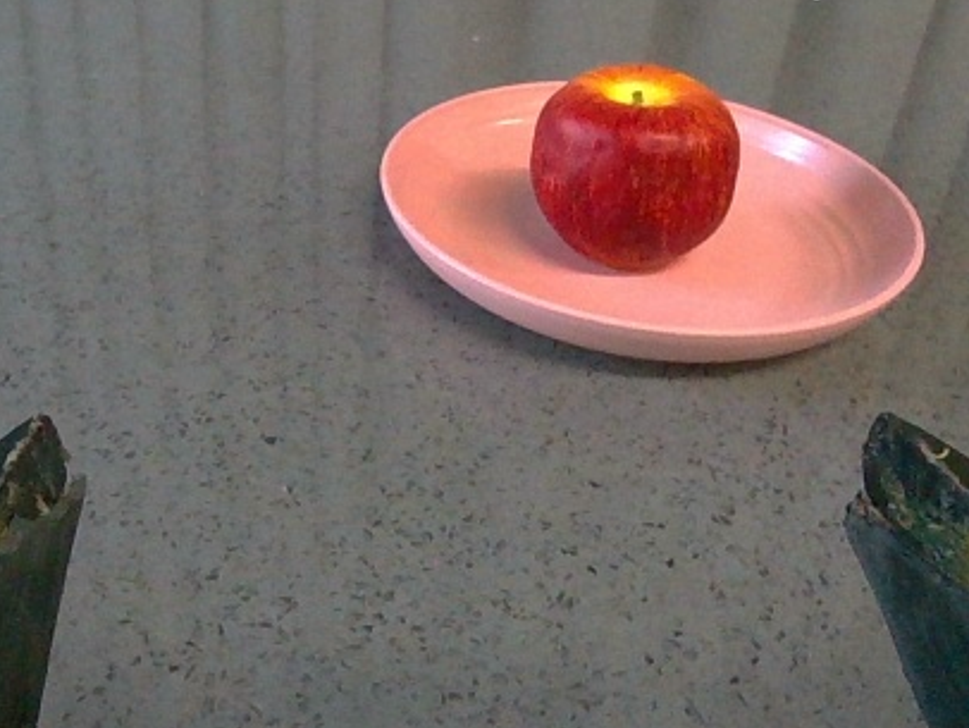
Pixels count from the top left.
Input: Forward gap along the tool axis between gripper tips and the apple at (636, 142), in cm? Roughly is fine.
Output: Around 20 cm
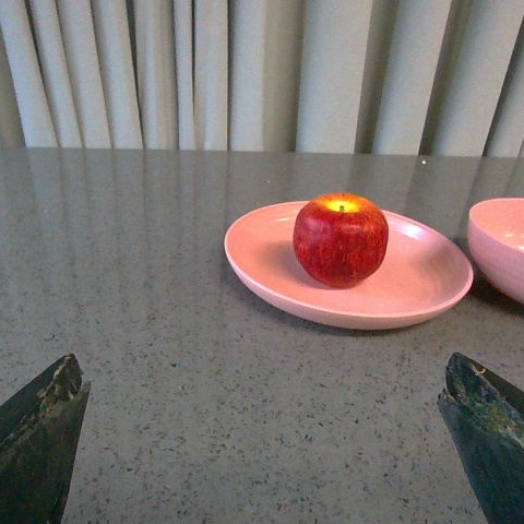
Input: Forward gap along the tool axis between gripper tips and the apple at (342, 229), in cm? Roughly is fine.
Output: Around 20 cm
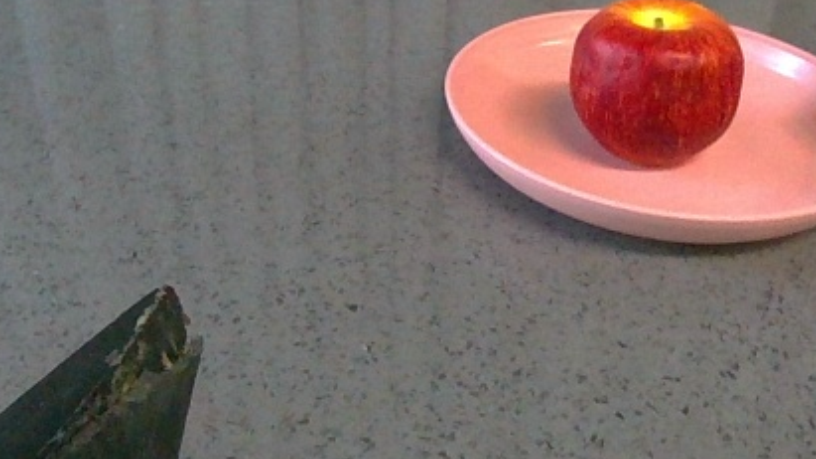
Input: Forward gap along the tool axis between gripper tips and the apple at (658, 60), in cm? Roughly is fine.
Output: Around 20 cm
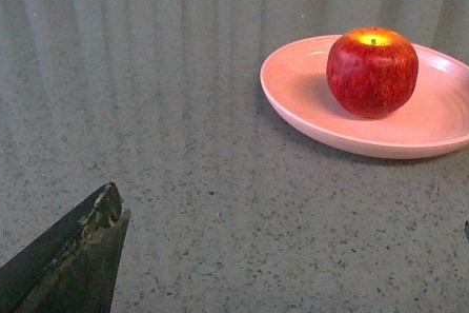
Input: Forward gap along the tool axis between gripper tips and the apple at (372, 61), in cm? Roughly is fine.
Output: Around 20 cm
